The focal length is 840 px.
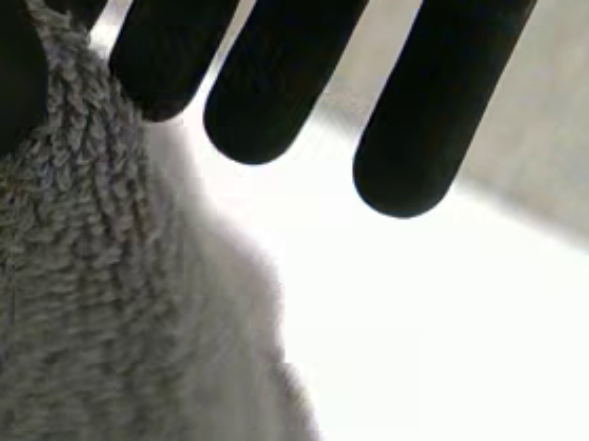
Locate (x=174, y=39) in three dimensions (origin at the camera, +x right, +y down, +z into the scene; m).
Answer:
(-0.020, -0.031, 0.138)

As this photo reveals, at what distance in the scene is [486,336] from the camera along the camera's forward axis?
42.5 cm

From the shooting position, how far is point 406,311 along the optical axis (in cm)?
41.0

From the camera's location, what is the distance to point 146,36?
13.8 centimetres

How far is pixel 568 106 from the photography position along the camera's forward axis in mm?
665

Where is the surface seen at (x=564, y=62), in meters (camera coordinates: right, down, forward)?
(0.196, -0.118, 0.656)

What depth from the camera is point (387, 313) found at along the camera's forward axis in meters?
0.398

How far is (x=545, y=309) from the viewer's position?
0.504 metres

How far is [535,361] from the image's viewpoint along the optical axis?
421mm

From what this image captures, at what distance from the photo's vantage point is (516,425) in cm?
35.3

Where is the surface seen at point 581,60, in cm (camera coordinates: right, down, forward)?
(20.8, -11.9, 65.4)

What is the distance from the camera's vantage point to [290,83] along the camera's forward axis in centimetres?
14.3
